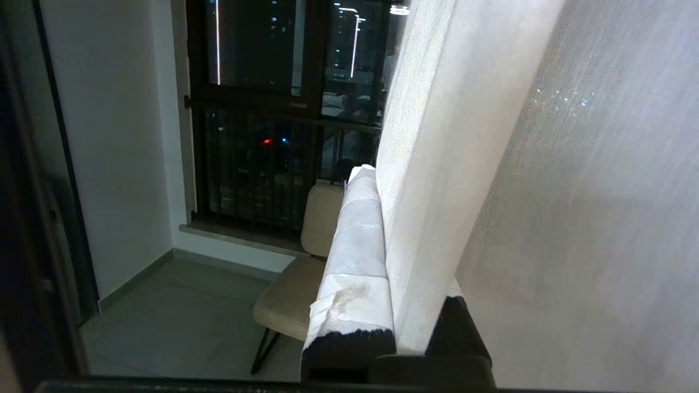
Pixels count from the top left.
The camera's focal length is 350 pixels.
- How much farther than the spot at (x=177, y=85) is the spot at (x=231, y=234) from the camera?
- ~0.28 m.
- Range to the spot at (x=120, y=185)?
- ~1.70 m.
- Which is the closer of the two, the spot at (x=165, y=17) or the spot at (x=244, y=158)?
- The spot at (x=165, y=17).
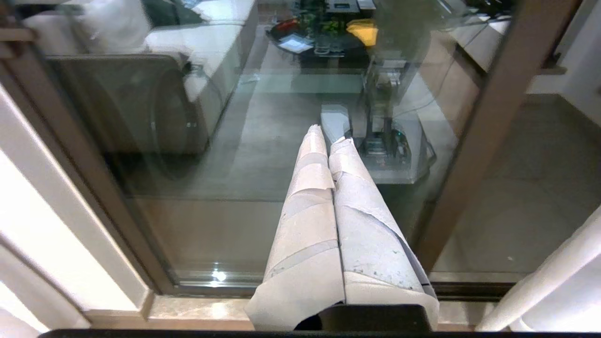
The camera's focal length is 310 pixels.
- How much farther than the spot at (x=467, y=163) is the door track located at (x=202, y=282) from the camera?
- ~0.45 m.
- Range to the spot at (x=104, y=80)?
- ~0.57 m.
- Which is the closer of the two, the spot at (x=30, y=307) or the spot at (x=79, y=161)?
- The spot at (x=79, y=161).
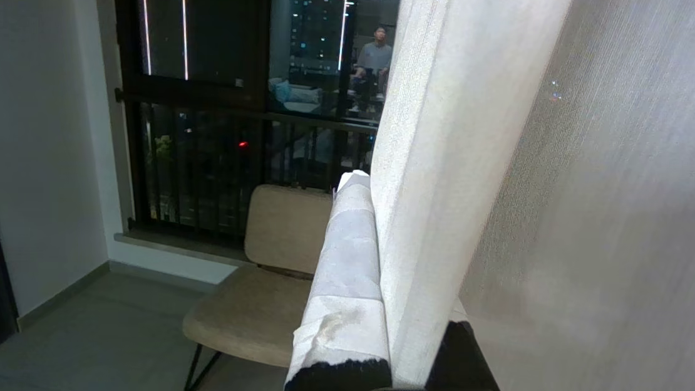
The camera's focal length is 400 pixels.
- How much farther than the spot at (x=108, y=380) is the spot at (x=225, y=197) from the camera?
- ~0.55 m.
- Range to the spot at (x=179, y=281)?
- ~2.13 m.
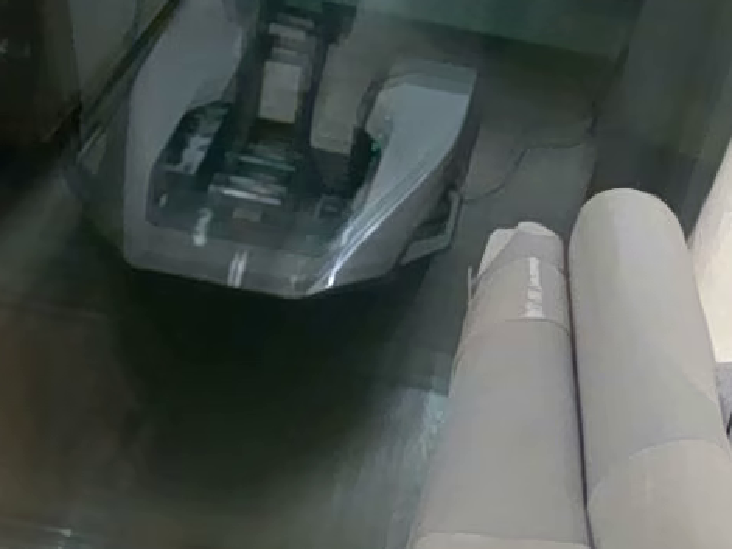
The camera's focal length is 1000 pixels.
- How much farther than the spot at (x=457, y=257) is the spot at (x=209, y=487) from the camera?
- ~0.24 m.
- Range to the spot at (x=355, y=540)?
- ~0.96 m.
